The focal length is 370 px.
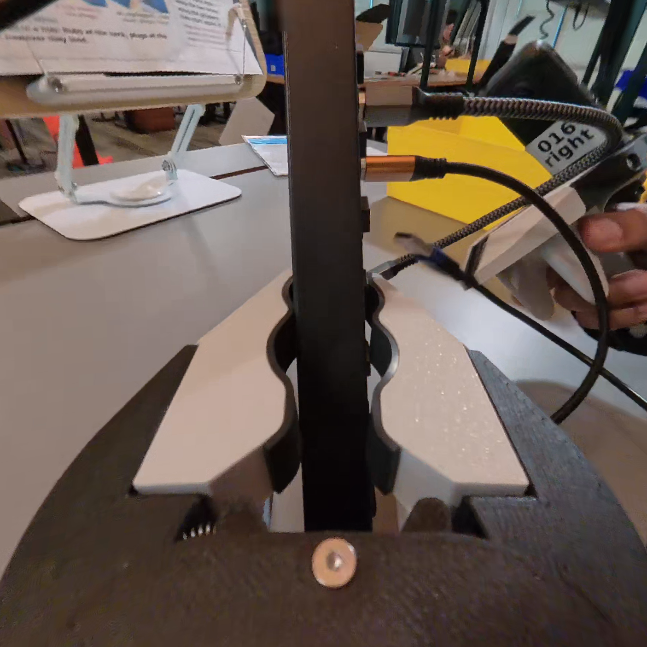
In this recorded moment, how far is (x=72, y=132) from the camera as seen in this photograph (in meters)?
0.37

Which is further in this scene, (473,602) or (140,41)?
(140,41)

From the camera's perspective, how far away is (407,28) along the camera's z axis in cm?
113.0

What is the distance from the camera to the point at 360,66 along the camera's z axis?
108mm

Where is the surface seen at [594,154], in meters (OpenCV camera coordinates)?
(0.156, -0.097, 0.202)

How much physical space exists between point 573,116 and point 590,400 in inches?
7.16

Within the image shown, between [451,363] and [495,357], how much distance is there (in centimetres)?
20.6

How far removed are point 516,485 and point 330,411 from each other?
53mm

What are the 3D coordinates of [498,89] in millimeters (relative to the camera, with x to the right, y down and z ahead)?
(116, -155, 234)

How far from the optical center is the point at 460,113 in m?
0.13

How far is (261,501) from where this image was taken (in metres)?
0.07

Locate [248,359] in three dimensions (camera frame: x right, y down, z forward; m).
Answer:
(-0.018, 0.009, 0.092)

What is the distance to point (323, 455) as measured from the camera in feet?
0.35

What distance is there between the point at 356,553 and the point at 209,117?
524.7 cm

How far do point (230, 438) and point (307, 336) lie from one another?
0.131ft

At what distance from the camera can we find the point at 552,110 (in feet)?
0.43

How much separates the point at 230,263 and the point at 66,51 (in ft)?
0.69

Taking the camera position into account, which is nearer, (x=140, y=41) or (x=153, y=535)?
(x=153, y=535)

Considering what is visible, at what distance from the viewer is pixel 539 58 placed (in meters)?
0.21

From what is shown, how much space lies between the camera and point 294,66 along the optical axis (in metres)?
0.10
